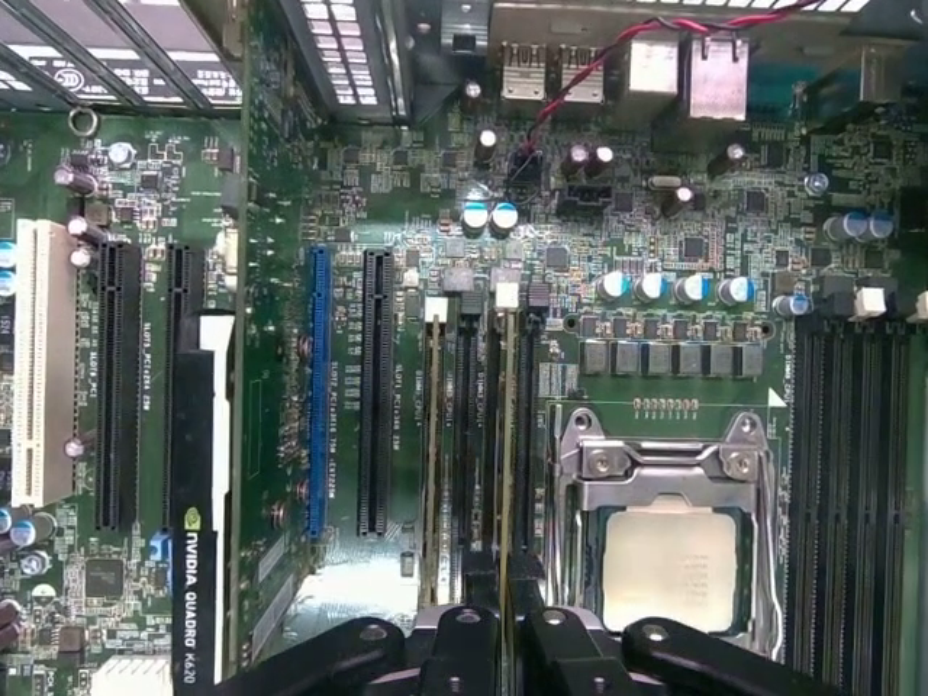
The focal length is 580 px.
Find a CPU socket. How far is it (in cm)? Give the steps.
Position in the image: (667, 544)
Edge pixels: (552, 529), (775, 535)
Size in pixels = sqrt((775 - 552)**2 + (535 - 529)**2) = 223 px
Real size ~ 7.5 cm
Depth = focal length * real size / size in pixels = 580 * 7.5 / 223 = 19.5 cm
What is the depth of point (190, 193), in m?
0.185
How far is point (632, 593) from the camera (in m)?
0.184
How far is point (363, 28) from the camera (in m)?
0.132
